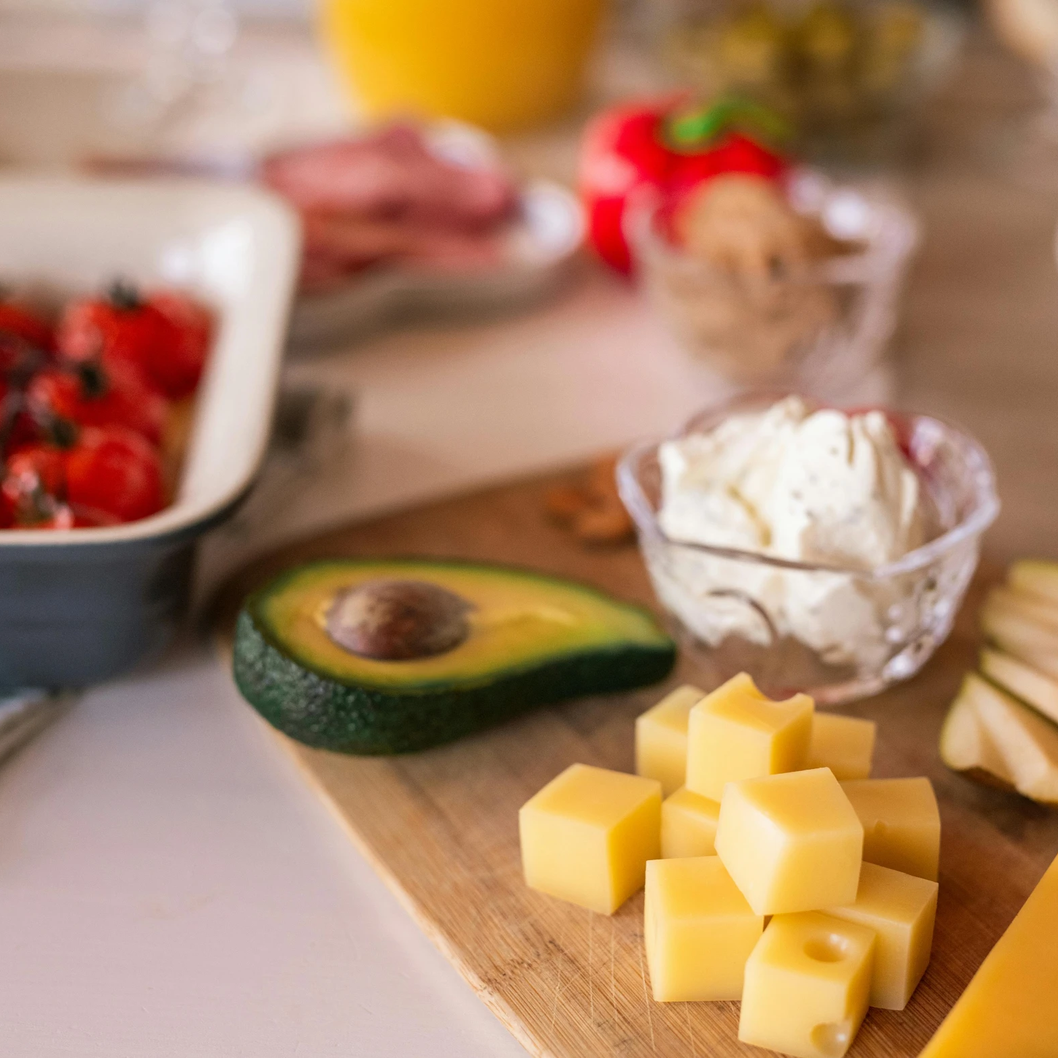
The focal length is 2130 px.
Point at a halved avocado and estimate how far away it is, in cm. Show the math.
Pixel: (432, 651)
Opposite edges: (235, 660), (670, 641)
Apparent size = √((670 - 235)² + (660 - 641)²) = 435 px
Physical size ≈ 10.8 cm
Depth = focal length × physical size / apparent size = 2130 × 10.8 / 435 = 52.9 cm
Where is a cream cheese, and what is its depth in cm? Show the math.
Pixel: (790, 520)
Opposite edges: (660, 514), (923, 539)
Apparent size = √((923 - 660)² + (539 - 514)²) = 264 px
Physical size ≈ 6.5 cm
Depth = focal length × physical size / apparent size = 2130 × 6.5 / 264 = 52.4 cm
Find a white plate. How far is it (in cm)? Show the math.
Pixel: (457, 291)
Opposite edges: (292, 344), (574, 198)
Apparent size = √((574 - 292)² + (344 - 198)²) = 318 px
Physical size ≈ 11.5 cm
Depth = focal length × physical size / apparent size = 2130 × 11.5 / 318 = 77.0 cm
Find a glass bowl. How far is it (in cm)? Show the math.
Pixel: (819, 597)
Opposite edges: (660, 600), (977, 552)
Apparent size = √((977 - 660)² + (600 - 552)²) = 321 px
Physical size ≈ 8.1 cm
Depth = focal length × physical size / apparent size = 2130 × 8.1 / 321 = 53.7 cm
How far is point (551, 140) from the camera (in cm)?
97.2
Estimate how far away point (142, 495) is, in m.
0.567
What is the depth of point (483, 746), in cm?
53.5
